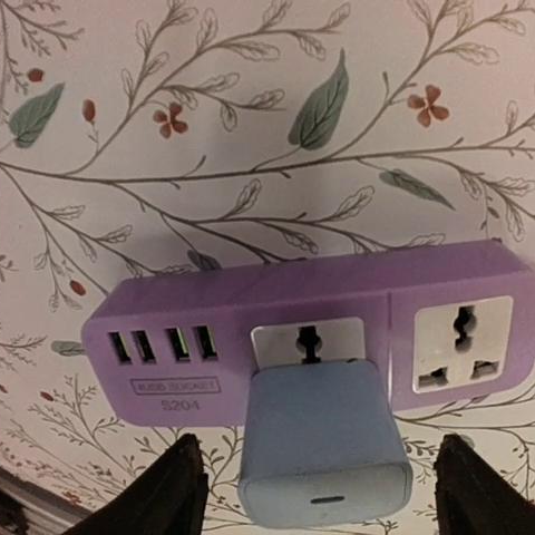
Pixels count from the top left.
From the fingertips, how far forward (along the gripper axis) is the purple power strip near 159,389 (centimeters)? 2.7cm.
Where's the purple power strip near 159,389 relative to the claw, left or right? Left.
